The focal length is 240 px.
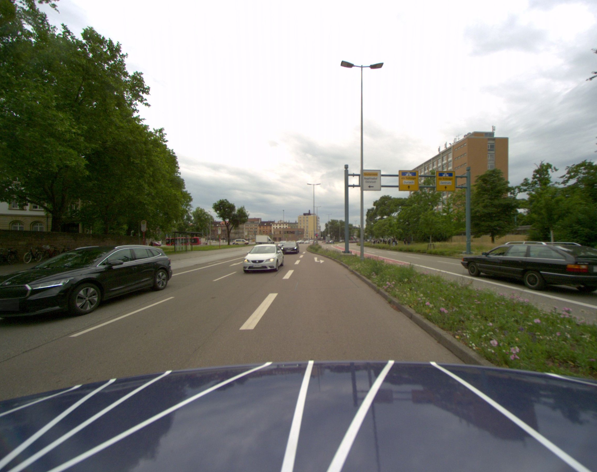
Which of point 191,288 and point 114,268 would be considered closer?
point 114,268

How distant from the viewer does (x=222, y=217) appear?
188 feet

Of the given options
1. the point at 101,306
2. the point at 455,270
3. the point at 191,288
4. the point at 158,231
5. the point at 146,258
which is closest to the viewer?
the point at 101,306

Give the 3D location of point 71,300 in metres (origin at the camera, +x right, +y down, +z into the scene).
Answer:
(-5.05, 1.45, 5.57)

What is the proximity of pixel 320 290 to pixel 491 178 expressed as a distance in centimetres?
3664

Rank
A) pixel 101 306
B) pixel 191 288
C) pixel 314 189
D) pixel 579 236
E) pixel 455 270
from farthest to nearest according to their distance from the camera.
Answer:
1. pixel 314 189
2. pixel 579 236
3. pixel 455 270
4. pixel 191 288
5. pixel 101 306

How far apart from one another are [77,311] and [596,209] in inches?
1212

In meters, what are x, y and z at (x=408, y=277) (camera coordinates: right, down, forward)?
(3.49, 1.30, 7.23)

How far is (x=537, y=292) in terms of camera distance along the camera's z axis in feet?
23.0

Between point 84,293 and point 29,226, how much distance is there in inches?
2122

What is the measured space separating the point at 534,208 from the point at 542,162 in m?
26.4

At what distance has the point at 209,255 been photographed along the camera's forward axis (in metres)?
28.0

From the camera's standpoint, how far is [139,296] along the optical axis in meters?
8.29

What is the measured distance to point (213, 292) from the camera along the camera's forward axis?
8435 millimetres

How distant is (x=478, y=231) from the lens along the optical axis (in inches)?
1314

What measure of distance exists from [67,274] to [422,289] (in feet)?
28.2

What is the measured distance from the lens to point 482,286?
314 inches

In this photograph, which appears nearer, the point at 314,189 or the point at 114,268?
the point at 114,268

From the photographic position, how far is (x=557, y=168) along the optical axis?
1146 inches

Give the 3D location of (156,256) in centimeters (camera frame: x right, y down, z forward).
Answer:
(-502, 73, 877)

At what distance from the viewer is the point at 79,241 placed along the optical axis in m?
22.8

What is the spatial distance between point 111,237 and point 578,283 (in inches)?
1460
